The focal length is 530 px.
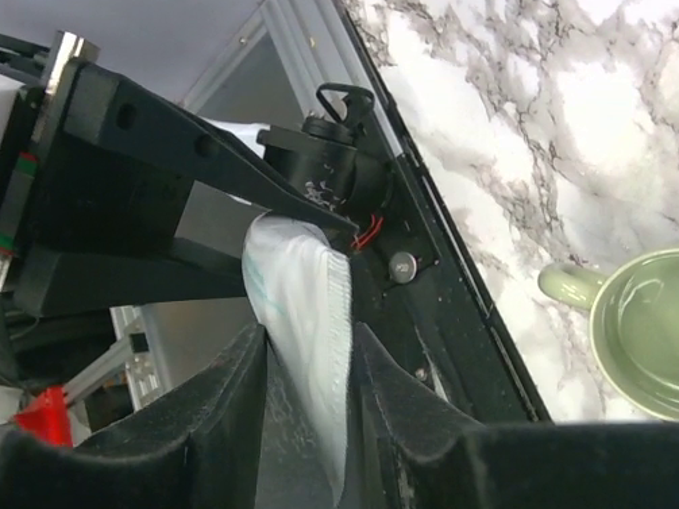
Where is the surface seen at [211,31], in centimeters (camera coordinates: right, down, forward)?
(-16.0, -27.8, 65.9)

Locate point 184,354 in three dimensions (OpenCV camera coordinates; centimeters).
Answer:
(-21.8, 14.0, 73.6)

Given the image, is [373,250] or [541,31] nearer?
[541,31]

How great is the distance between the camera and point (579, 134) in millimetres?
411

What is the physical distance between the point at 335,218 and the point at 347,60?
387 mm

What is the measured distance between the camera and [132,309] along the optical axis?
81.5 cm

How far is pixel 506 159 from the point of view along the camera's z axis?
44.8 cm

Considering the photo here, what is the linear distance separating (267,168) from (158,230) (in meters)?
0.05

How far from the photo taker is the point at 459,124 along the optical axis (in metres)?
0.48

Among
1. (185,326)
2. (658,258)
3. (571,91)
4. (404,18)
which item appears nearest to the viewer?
(658,258)

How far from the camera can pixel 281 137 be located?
409mm

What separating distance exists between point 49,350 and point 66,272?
5.504ft

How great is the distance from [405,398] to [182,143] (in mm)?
120

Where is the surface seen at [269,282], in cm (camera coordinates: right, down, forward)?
(-2.0, 0.8, 15.1)

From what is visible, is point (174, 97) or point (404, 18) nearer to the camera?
point (404, 18)

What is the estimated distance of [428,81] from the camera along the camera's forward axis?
0.50 meters

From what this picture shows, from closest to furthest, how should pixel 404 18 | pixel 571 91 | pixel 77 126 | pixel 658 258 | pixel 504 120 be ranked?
pixel 77 126, pixel 658 258, pixel 571 91, pixel 504 120, pixel 404 18

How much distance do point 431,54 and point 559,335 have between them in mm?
277

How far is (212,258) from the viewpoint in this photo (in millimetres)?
218

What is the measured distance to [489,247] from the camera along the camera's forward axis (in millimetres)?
456

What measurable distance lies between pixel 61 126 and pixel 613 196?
0.37 meters

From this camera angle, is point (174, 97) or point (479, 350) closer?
point (479, 350)

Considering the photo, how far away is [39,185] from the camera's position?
150mm
